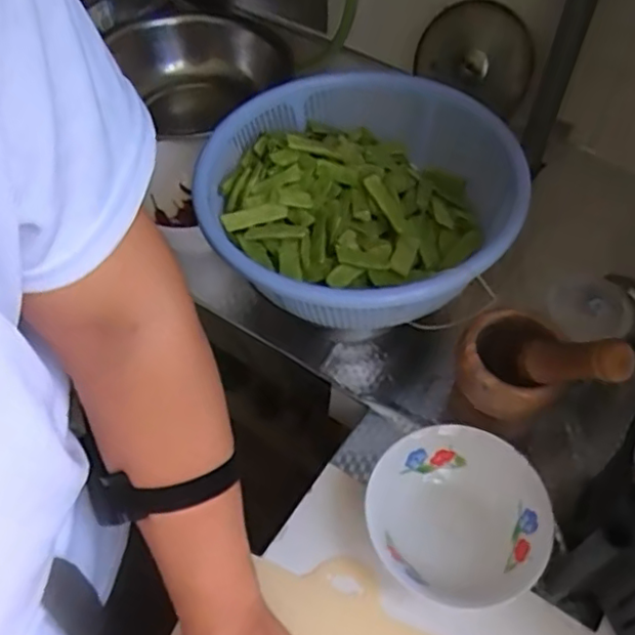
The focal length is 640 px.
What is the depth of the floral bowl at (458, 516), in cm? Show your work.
Endpoints: (365, 516), (554, 516)
Actual size ≈ 16.7 cm
Size in the image = 554 − 365 = 189 px
Distance = focal length × actual size ÷ size in the image = 640 × 16.7 ÷ 189 = 56.6 cm
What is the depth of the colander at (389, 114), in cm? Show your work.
Endpoints: (193, 199), (531, 199)
Actual size ≈ 32.2 cm
Size in the image = 531 − 193 = 338 px
Distance = focal length × actual size ÷ size in the image = 640 × 32.2 ÷ 338 = 61.0 cm
